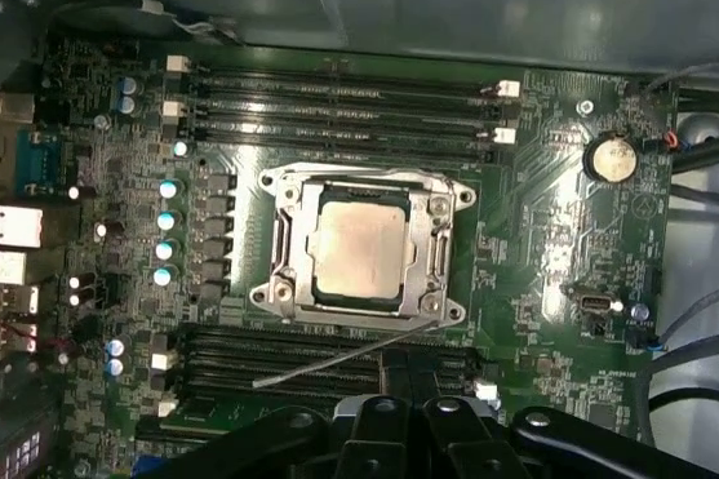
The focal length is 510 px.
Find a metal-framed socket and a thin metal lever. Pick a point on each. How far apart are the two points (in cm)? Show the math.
Metal-framed socket: at (291, 248), depth ≈ 24.2 cm
Thin metal lever: at (341, 355), depth ≈ 24.7 cm
Offset in the image plane ≈ 5.8 cm
Depth offset = 24.7 − 24.2 = 0.5 cm
Distance = √(offset in the image plane² + depth offset²) = √(5.8² + 0.5²) = 5.8 cm
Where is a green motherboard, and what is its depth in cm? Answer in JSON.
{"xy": [546, 248], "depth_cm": 24.6}
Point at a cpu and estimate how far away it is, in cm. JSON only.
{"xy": [359, 253], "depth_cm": 23.9}
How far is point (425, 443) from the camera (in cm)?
10.7
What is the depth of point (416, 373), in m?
0.140
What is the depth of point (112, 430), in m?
0.253
